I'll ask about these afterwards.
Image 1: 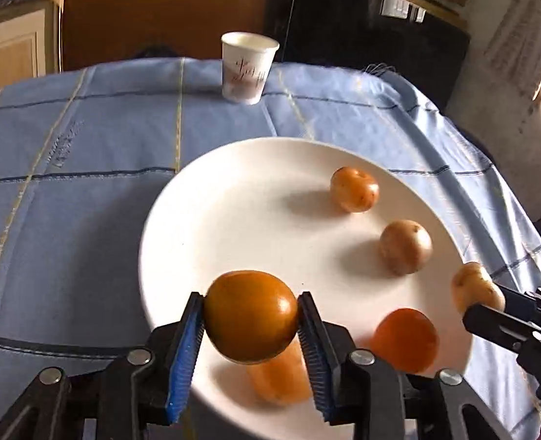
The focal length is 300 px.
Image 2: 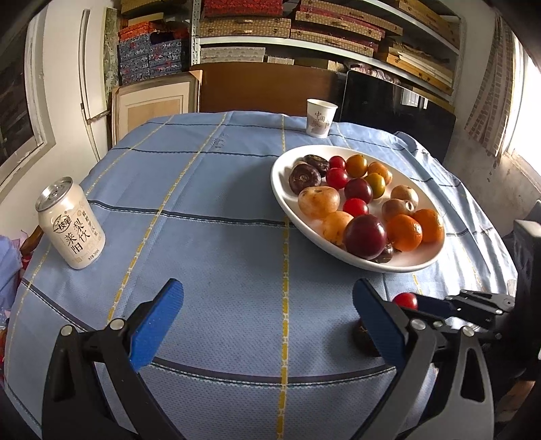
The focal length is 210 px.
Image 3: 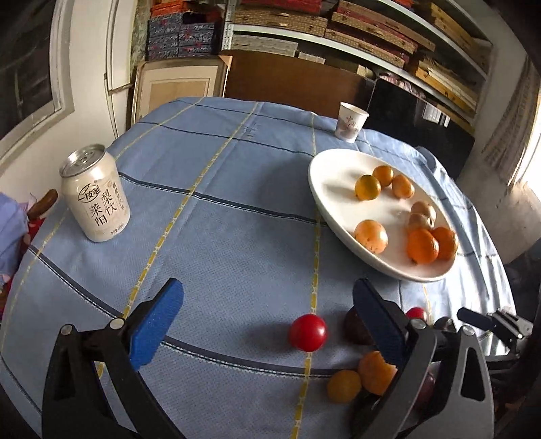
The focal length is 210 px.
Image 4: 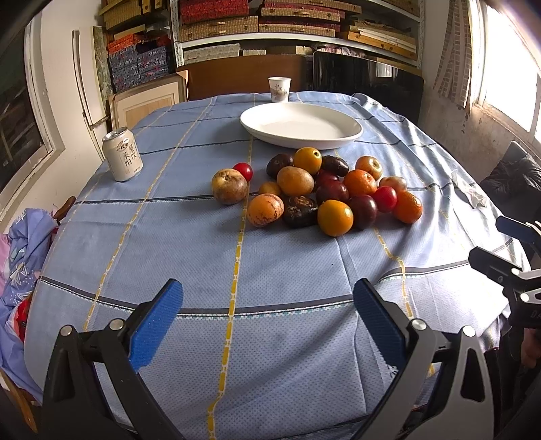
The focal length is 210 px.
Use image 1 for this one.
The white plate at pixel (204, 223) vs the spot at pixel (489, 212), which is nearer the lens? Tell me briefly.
Looks like the white plate at pixel (204, 223).
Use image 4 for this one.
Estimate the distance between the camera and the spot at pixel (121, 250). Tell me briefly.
Maybe 20.9 cm.
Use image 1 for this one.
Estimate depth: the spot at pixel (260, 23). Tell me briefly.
It's about 98.6 cm away.
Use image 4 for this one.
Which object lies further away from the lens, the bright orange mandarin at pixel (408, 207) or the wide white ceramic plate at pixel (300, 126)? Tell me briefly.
The wide white ceramic plate is further away.
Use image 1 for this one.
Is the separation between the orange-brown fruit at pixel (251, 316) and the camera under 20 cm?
Yep
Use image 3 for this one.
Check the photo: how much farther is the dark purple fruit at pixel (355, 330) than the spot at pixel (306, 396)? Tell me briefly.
2.9 cm, approximately.
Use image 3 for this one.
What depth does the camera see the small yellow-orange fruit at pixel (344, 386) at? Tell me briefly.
Somewhere near 10.9 cm.
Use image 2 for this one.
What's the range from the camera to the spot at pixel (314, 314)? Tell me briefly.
Estimated at 16.7 cm.
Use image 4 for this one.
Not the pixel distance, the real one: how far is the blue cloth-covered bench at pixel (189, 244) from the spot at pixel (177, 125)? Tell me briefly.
About 43.1 cm apart.
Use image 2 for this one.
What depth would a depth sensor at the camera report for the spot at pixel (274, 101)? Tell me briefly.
It's about 109.9 cm away.
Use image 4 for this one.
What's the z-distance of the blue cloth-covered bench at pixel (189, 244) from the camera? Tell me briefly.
Maybe 21.6 cm.
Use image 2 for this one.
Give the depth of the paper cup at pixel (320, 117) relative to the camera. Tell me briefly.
It's about 41.8 cm away.
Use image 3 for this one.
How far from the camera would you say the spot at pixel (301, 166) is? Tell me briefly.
Approximately 32.6 cm.
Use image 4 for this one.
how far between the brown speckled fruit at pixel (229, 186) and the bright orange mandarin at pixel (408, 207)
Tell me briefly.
Approximately 22.1 cm.
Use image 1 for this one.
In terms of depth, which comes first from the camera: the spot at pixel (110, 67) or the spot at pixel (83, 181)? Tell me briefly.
Going with the spot at pixel (83, 181).
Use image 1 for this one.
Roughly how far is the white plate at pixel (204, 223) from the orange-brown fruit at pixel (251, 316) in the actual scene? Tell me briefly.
It comes to 12.7 cm.
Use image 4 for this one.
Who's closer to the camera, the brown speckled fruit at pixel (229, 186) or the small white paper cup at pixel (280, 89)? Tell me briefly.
The nearer one is the brown speckled fruit.
